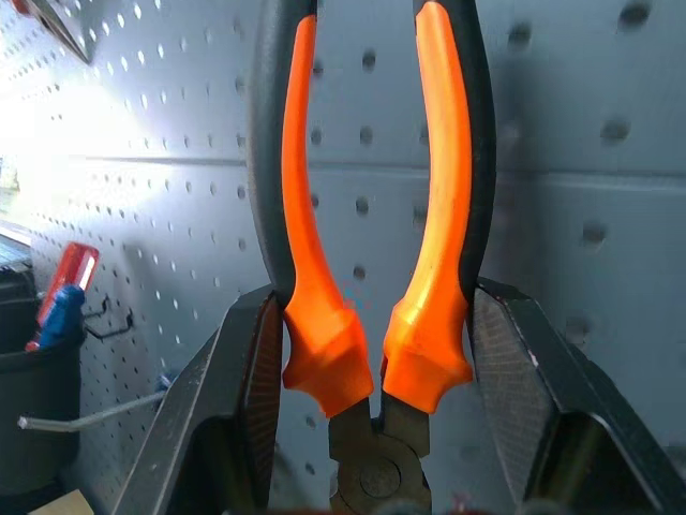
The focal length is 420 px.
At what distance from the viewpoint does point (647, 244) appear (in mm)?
97

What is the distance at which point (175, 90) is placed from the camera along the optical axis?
0.715 ft

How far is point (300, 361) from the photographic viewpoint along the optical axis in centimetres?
8.7

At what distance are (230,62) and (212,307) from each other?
12.2 cm

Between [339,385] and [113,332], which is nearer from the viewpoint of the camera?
[339,385]

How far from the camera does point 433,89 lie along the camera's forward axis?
0.081 metres

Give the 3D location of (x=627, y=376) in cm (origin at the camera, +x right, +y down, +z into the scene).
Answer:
(7.3, 3.0, 10.5)

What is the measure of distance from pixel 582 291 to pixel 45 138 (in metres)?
0.471

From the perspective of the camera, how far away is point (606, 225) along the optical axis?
102 mm

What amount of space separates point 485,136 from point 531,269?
49 millimetres

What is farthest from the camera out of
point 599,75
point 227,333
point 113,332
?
point 113,332

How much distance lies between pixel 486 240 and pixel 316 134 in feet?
0.294

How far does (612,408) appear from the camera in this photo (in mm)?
61

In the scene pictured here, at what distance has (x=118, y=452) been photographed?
39.0 centimetres

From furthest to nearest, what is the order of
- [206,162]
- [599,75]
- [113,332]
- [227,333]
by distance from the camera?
[113,332]
[206,162]
[599,75]
[227,333]

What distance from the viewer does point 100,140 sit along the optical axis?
30.3 cm

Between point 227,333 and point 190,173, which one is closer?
point 227,333

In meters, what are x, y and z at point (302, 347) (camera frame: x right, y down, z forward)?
(-0.007, 0.018, 0.086)

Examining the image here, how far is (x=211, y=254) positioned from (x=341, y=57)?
12.1cm

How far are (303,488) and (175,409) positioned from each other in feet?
0.511

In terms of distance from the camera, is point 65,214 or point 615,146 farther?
point 65,214

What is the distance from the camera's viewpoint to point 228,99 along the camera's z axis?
18.8 cm

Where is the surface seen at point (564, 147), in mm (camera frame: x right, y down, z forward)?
(56, -27, 104)
